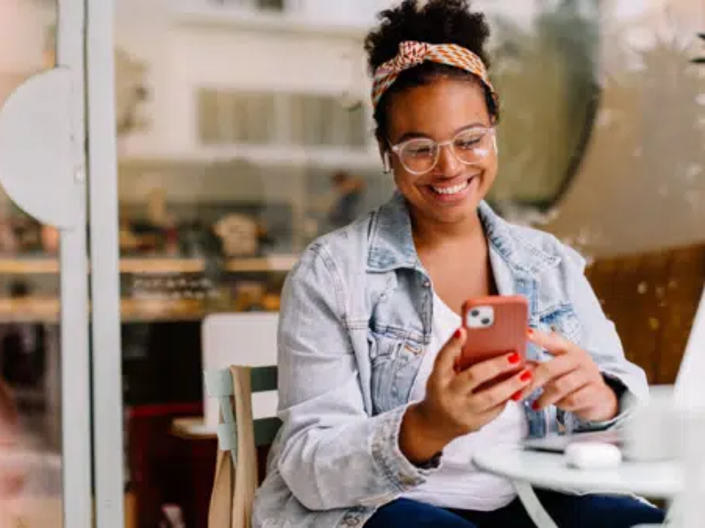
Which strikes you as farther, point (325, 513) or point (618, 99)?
point (618, 99)

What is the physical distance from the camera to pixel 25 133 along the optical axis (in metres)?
2.73

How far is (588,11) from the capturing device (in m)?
4.45

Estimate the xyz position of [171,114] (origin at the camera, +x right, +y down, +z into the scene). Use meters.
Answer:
(-0.86, -0.71, 5.24)

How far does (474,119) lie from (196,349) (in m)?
3.15

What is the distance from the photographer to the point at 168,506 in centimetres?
459

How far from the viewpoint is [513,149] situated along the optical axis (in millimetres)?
4784

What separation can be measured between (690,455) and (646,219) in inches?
128

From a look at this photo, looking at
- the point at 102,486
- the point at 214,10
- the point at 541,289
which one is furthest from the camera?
the point at 214,10

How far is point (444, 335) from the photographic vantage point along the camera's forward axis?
2009 millimetres

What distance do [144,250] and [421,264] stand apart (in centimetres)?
293

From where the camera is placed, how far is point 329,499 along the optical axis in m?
1.80

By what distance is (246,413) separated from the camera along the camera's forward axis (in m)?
2.03

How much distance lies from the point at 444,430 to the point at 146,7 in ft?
13.3

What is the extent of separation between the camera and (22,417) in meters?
3.14

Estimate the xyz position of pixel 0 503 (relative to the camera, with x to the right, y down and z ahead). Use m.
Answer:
(-0.98, 0.67, 3.07)

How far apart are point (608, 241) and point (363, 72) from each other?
5.28ft

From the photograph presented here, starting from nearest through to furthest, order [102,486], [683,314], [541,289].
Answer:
[541,289] < [102,486] < [683,314]

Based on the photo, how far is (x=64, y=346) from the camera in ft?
9.09

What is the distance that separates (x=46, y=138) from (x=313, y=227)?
2.89 m

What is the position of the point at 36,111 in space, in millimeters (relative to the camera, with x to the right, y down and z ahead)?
(-785, -379, 2740)

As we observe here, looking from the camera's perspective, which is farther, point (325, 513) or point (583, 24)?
point (583, 24)

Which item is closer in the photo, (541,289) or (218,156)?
(541,289)
